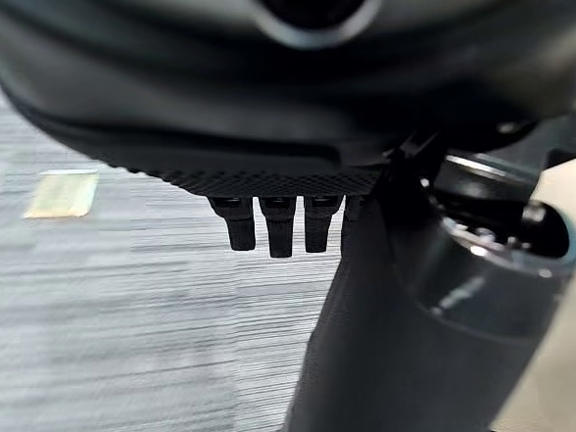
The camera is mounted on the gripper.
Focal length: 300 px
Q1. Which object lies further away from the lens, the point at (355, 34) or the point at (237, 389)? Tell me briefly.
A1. the point at (237, 389)

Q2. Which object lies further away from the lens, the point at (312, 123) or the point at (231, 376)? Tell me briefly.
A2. the point at (231, 376)

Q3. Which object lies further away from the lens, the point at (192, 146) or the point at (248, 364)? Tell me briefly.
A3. the point at (248, 364)

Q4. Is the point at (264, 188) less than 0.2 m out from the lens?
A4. Yes

